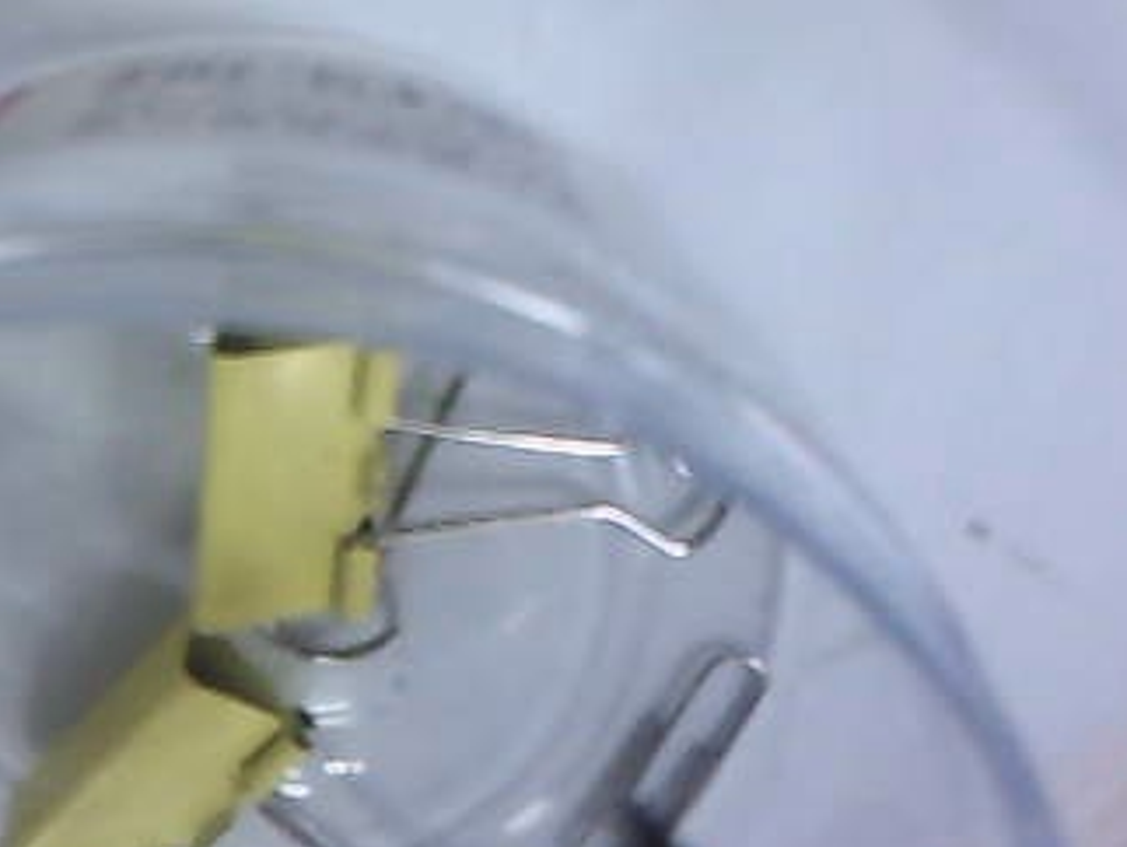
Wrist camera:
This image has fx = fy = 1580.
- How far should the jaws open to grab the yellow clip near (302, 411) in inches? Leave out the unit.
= 0.6
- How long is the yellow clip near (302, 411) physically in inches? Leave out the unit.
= 1.0
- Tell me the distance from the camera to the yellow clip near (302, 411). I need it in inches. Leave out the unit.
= 5.2
